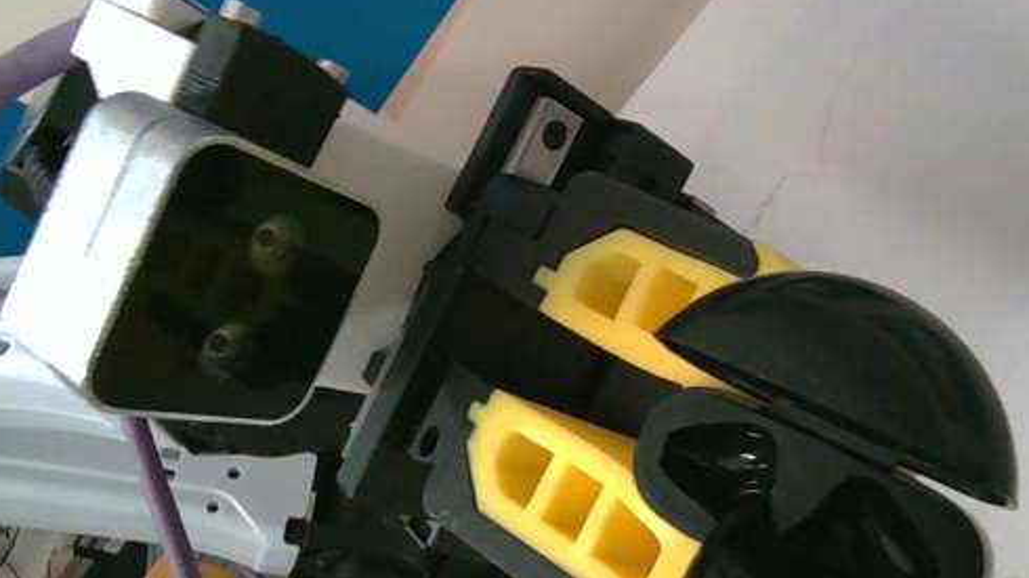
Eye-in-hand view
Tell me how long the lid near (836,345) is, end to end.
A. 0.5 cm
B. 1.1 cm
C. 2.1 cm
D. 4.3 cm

D.

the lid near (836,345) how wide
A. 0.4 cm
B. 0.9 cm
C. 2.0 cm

C.

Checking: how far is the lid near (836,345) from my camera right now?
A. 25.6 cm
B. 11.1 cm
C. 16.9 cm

B.

